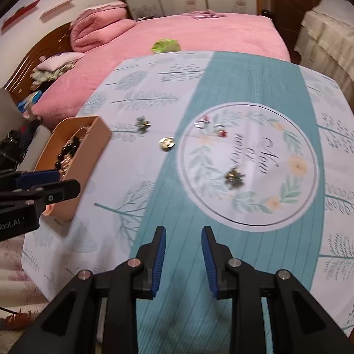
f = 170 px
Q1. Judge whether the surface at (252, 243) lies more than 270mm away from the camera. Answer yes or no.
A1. no

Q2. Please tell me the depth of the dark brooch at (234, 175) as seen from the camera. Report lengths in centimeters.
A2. approximately 18.7cm

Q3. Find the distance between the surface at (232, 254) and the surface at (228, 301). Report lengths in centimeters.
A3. approximately 5.6cm

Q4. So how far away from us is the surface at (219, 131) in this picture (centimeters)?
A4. approximately 22.9cm

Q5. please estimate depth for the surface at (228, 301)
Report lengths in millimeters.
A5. approximately 137mm

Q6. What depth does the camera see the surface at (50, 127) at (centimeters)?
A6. approximately 86.0cm

